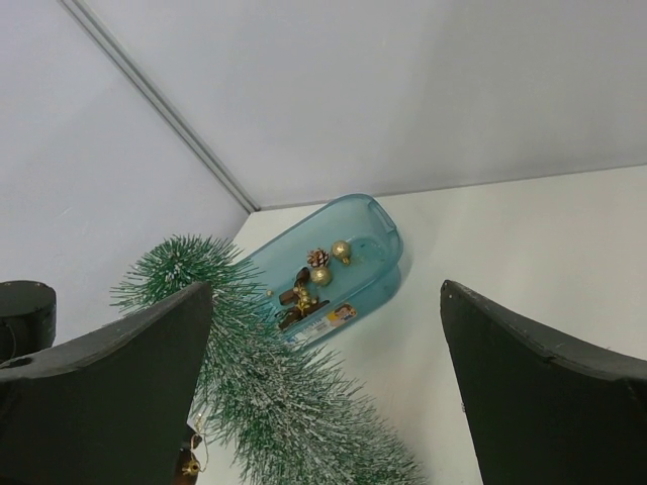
Q: dist the spot at pixel x=559, y=84 to the spot at pixel x=551, y=161? Answer in meters.
A: 0.134 meters.
Q: I need to know which is nearer the camera, the spot at pixel x=35, y=288 or the spot at pixel x=339, y=346.
A: The spot at pixel x=35, y=288.
Q: In three-dimensional space, how far apart are the spot at pixel x=339, y=346 and the spot at pixel x=41, y=149? Answer in meters.
A: 0.684 meters.
Q: Camera-to-spot at pixel x=351, y=336 range? Answer in meters.
A: 0.633 meters.
Q: Range to the spot at pixel x=551, y=161? Answer in meters.
A: 0.638 meters.
Q: Say the depth of the spot at pixel x=41, y=149. Answer in meters.
A: 0.761 meters.
